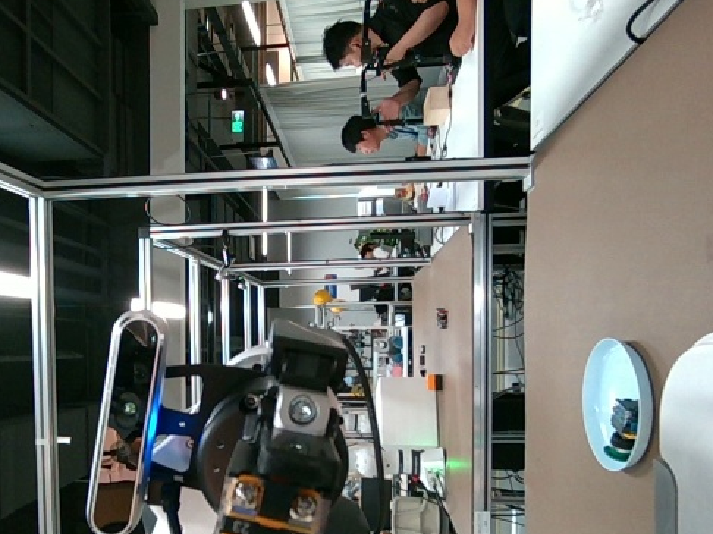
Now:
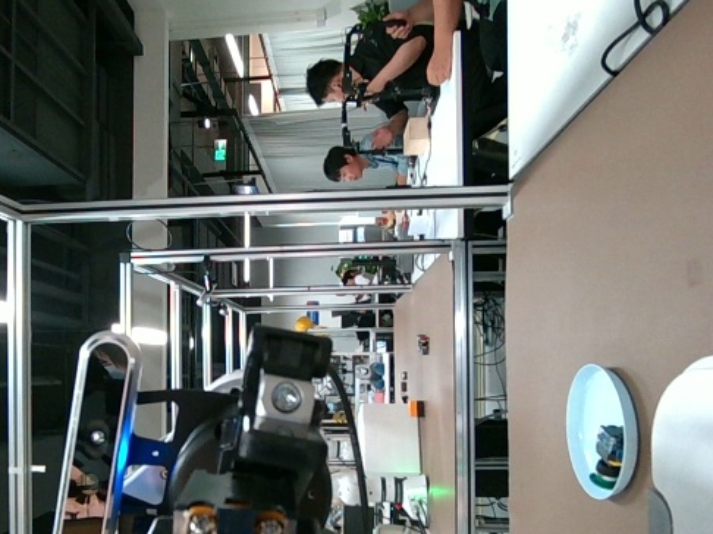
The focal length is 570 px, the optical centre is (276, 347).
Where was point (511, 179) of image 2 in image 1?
[532, 151]
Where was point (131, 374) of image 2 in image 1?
[160, 350]
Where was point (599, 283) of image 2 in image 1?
[618, 257]
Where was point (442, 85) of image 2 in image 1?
[464, 56]
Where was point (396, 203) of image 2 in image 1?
[415, 175]
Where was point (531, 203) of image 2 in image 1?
[552, 175]
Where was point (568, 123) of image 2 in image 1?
[591, 93]
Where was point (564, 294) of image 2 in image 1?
[583, 267]
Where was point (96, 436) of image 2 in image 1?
[127, 407]
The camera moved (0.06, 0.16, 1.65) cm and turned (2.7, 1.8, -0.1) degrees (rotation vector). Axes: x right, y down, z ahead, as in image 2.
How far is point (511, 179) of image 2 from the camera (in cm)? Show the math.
Same point in image 1: (532, 151)
Lens distortion: small
Corrected for the turn = (532, 151) rotated by (-2.7, -1.8, 0.1) degrees = (508, 183)
Shift in y = 183 - 179 = 4 px, too small to triangulate
Estimated depth ≈ 122.4 cm
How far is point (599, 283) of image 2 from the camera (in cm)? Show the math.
Same point in image 1: (618, 257)
Lens distortion: small
Corrected for the turn = (618, 257) rotated by (-2.7, -1.8, 0.1) degrees = (592, 286)
Shift in x = 592 - 599 = -7 px, too small to triangulate
Estimated depth ≈ 80.5 cm
